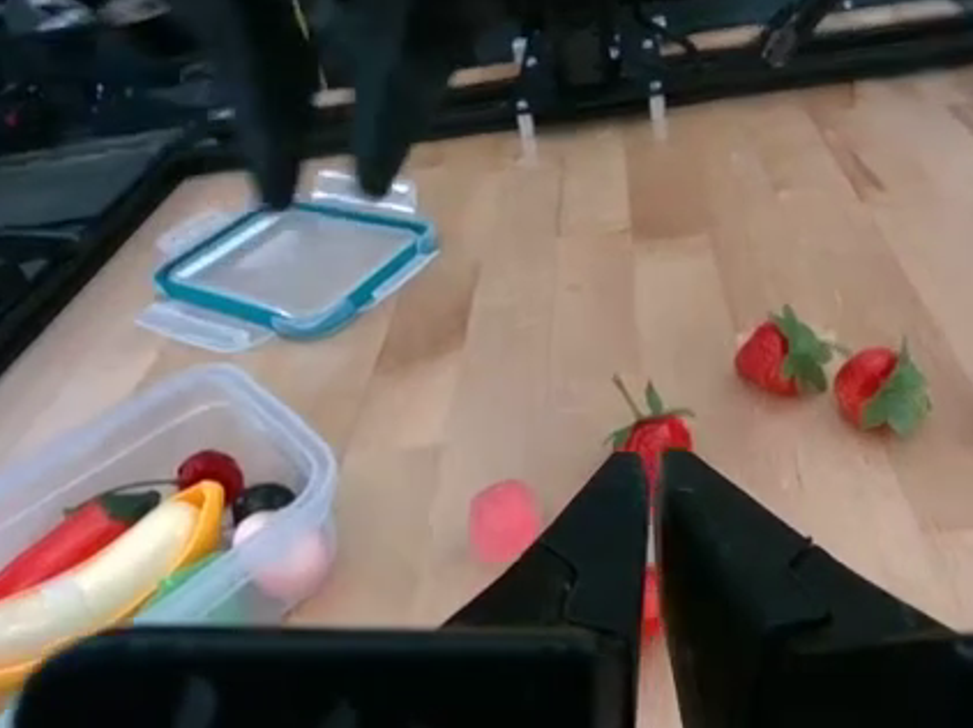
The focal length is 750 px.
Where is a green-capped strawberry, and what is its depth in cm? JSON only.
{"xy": [785, 358], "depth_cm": 31.4}
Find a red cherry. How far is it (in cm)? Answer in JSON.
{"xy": [210, 464], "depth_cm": 31.4}
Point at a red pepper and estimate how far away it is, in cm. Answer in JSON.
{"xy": [97, 521], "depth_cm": 29.0}
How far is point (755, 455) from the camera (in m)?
0.31
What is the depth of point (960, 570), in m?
0.25
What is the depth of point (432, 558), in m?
0.29
